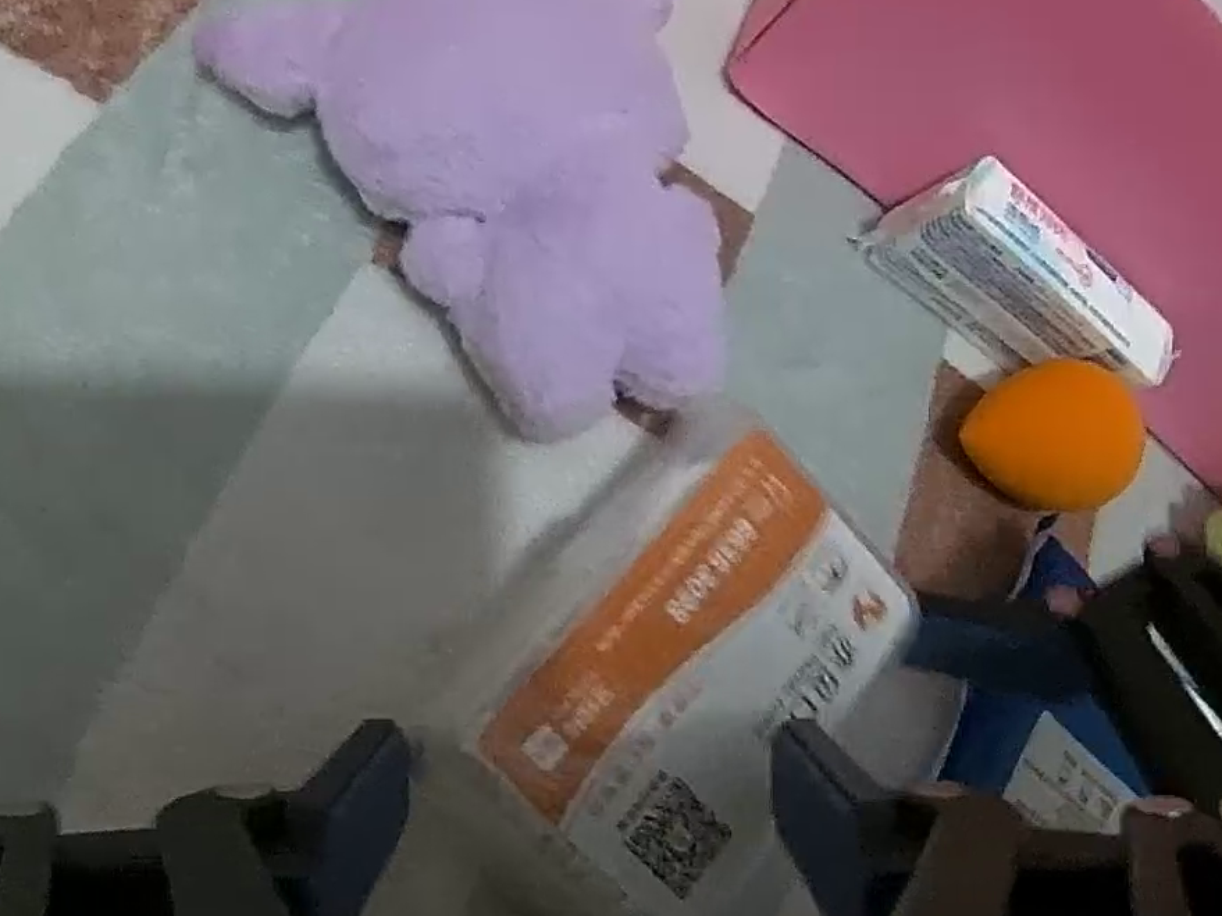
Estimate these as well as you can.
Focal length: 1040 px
Camera-to-orange label range?
Answer: 0.173 metres.
open gripper how much for the orange label?
Answer: 0.018 metres.
